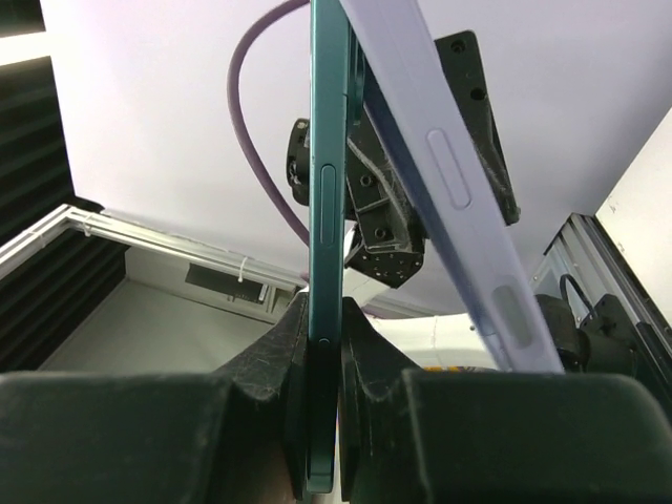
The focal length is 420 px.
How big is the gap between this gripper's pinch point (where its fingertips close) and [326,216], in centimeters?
6.2

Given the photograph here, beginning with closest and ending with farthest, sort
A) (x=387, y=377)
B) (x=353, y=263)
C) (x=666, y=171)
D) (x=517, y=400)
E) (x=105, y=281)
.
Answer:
(x=517, y=400) → (x=387, y=377) → (x=353, y=263) → (x=666, y=171) → (x=105, y=281)

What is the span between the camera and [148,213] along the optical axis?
82.1 cm

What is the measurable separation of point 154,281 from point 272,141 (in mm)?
3331

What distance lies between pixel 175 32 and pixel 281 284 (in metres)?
0.467

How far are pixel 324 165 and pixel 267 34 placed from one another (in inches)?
22.71

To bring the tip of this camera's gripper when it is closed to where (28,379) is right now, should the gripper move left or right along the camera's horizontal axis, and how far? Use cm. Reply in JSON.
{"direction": "left", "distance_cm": 2.2}

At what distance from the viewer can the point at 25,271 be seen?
8.659ft

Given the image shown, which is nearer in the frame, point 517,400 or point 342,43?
point 517,400

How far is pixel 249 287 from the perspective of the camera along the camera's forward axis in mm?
930

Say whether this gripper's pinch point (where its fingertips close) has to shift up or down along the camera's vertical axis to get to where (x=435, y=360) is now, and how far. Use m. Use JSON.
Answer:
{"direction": "down", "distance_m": 0.110}

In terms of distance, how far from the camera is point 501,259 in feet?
0.345

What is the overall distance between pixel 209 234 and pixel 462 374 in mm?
834

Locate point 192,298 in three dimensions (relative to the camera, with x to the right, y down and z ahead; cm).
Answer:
(-124.3, 42.5, 363.5)

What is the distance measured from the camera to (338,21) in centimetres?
8.2

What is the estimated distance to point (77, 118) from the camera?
2.369 ft

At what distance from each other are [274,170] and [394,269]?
40.0 centimetres

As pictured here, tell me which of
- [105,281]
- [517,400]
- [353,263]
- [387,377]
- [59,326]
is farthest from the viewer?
[105,281]

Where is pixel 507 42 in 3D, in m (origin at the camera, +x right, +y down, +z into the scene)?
(0.235, -0.281, 0.553)

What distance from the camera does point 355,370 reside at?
0.080 metres

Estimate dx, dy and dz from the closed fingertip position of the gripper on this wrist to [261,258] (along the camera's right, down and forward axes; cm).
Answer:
(-14.3, -0.2, 68.9)

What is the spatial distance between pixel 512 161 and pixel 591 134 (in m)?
0.112

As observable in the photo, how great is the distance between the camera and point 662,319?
0.453m

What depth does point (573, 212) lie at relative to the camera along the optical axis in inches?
26.79

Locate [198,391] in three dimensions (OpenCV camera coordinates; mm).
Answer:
(-11, 11, 33)

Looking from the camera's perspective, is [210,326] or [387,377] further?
[210,326]

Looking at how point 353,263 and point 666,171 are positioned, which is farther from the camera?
point 666,171
